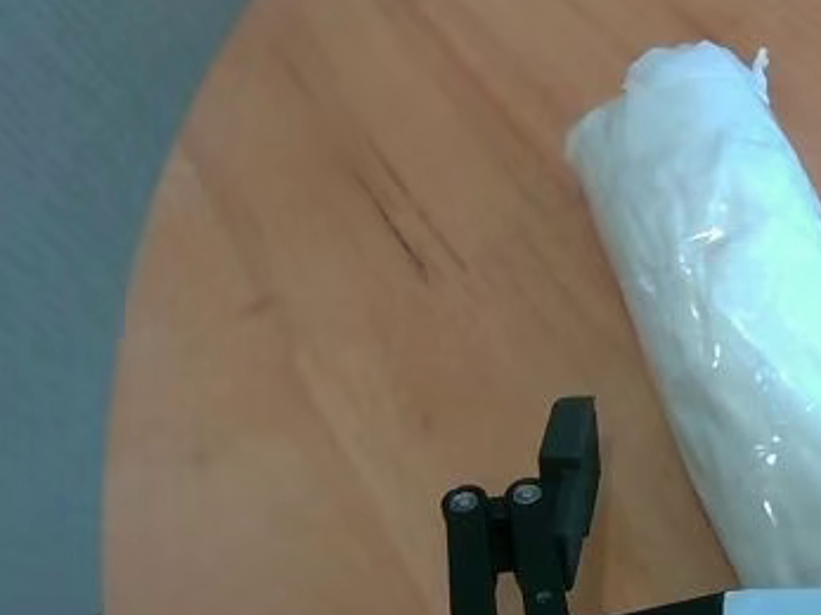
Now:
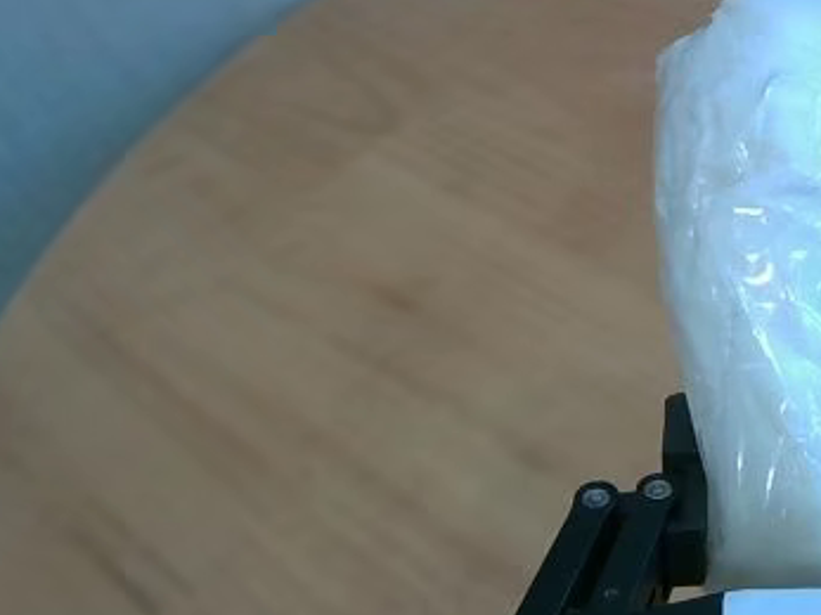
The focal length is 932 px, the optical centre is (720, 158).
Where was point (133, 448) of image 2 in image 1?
[415, 105]
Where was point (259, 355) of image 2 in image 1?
[549, 48]
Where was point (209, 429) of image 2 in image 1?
[492, 108]
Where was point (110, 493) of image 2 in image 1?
[389, 142]
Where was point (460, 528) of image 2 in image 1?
hidden
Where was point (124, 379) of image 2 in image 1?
[411, 33]
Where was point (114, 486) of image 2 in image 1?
[394, 137]
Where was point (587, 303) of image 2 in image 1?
out of view
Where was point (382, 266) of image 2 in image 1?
out of view
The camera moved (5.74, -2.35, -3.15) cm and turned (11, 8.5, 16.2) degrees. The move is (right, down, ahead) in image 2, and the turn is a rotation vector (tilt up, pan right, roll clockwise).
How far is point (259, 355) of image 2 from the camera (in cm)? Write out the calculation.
Same point in image 1: (549, 48)
Lens distortion: small
With the camera's turn undone = (549, 48) rotated by (-11, -8.5, -16.2) degrees = (403, 299)
Parallax in x = 403 - 259 = 144 px
Pixels from centre = 403 - 720 = -317 px
Depth = (focal length * move right - pixels from centre * move ahead) / parallax = (932 * 5.74 - (-317) * (-3.15)) / 144 = (5349.68 - 998.55) / 144 = 4351.13 / 144 = 30.2 cm
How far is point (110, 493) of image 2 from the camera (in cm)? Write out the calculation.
Same point in image 1: (389, 142)
Lens distortion: too large to triangulate
Depth ~ 26.3 cm
